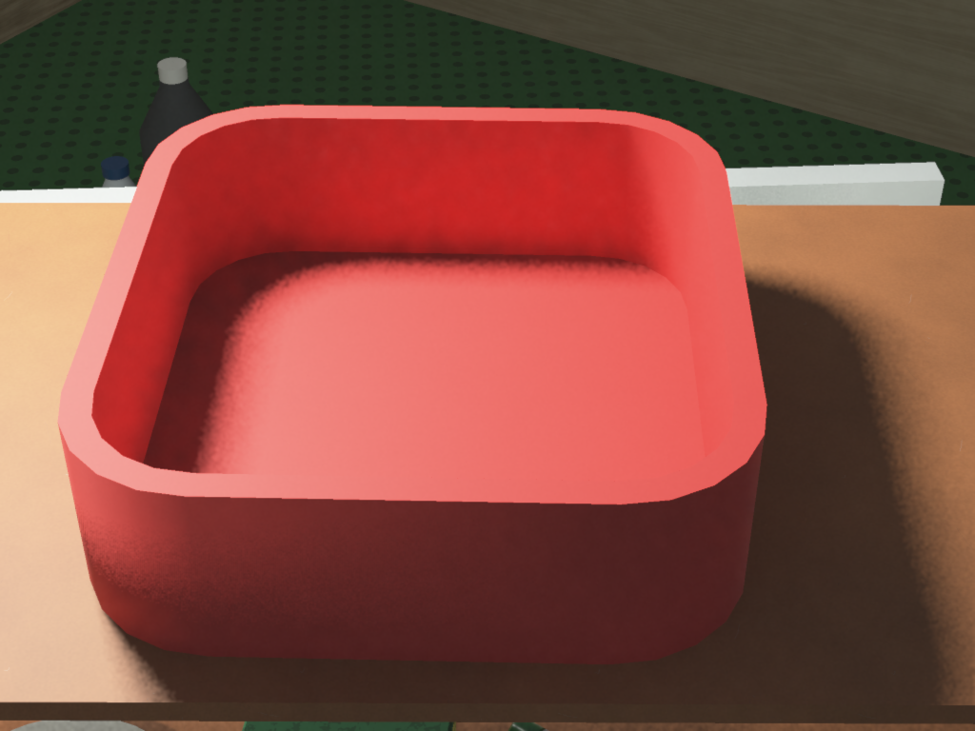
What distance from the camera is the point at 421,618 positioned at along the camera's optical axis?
0.353 meters

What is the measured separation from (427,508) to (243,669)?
6.1cm

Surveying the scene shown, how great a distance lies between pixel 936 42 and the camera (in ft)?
10.717

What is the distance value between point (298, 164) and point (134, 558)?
0.504ft

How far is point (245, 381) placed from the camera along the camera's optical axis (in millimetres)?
435

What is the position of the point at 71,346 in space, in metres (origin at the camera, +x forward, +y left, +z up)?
(0.452, 0.114, 0.005)

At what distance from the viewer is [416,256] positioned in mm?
482

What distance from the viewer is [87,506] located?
1.153ft

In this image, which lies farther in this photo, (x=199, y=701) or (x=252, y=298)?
(x=252, y=298)

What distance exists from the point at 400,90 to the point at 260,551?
3297mm

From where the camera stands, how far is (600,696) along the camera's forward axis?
0.353 m

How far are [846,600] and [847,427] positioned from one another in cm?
6.2

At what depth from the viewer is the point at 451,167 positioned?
465 mm

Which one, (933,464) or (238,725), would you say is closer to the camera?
(933,464)

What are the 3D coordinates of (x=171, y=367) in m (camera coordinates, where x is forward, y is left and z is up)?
(0.439, 0.084, -0.001)

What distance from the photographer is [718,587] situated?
0.360 metres

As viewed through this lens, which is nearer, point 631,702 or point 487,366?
point 631,702
